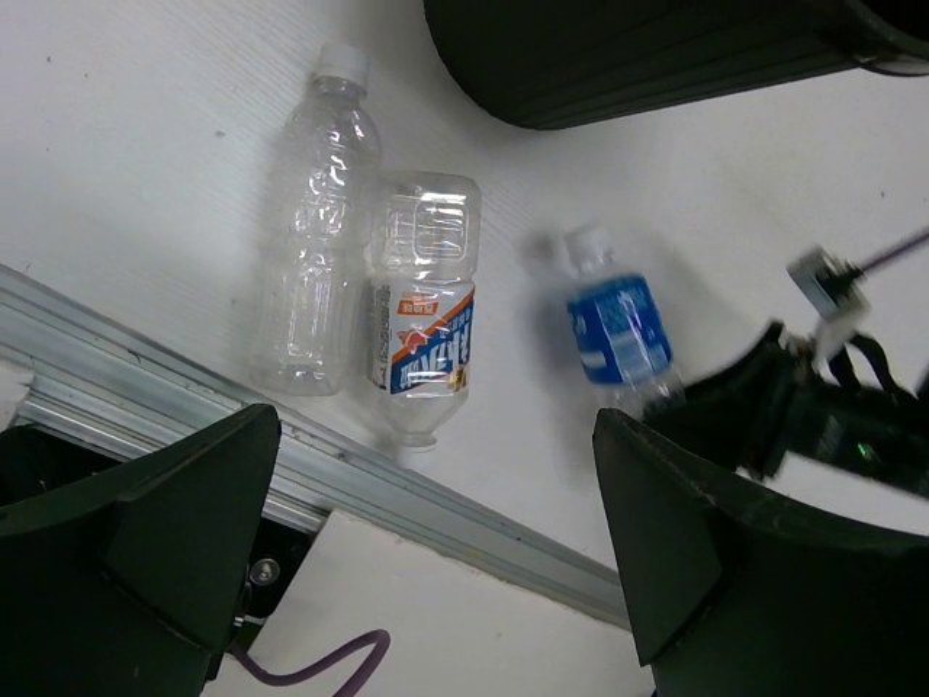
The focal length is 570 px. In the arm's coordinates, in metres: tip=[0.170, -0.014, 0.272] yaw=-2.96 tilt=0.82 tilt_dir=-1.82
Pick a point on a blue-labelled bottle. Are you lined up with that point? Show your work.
Blue-labelled bottle: pixel (627, 356)
Where the gripper would land if lowered straight down: (301, 331)
Error right in the picture ≈ 0.213 m
Error up in the picture ≈ -0.023 m
Picture right, in the arm's axes = (cos(yaw), sin(yaw)) = (cos(-2.96), sin(-2.96)) = (-0.984, -0.181)
Picture up, in the arm's axes = (-sin(yaw), cos(yaw)) = (0.181, -0.984)
Move = error right * picture right + error up * picture up = 0.213 * (-0.984, -0.181) + (-0.023) * (0.181, -0.984) = (-0.214, -0.016) m
New position = tip + move = (0.170, -0.014) + (-0.214, -0.016) = (-0.044, -0.030) m
Distance to move = sqrt((-0.214)^2 + (-0.016)^2) = 0.215 m
Lined up (within 0.02 m)? 0.215 >= 0.02, so no
